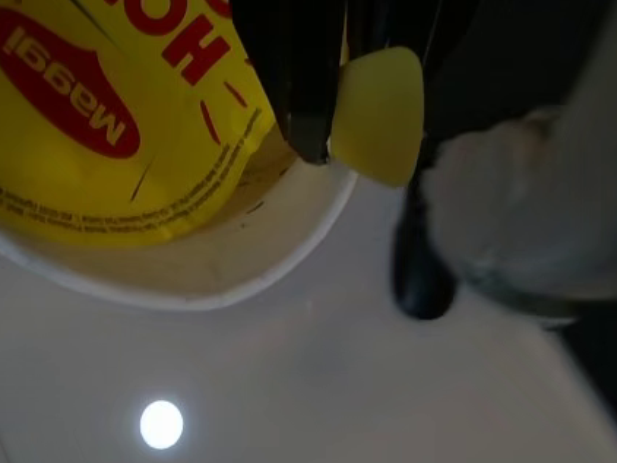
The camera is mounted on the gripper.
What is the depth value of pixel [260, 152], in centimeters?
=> 13
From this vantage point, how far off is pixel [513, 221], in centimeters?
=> 28
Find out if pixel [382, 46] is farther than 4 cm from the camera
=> yes
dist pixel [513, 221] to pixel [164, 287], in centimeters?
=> 21
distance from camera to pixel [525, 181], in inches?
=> 11
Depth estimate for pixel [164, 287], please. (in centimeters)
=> 12
